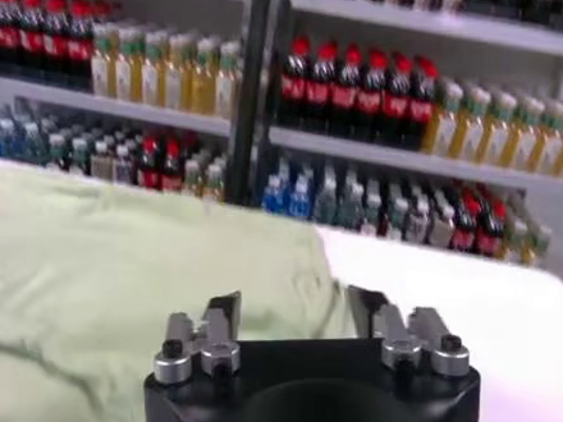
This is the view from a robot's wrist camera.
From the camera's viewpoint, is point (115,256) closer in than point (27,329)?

Nope.

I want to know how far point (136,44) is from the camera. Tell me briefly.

Looks like 1205 mm.

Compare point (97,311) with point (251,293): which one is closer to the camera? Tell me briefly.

Point (97,311) is closer to the camera.

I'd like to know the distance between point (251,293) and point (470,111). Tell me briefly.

~996 mm

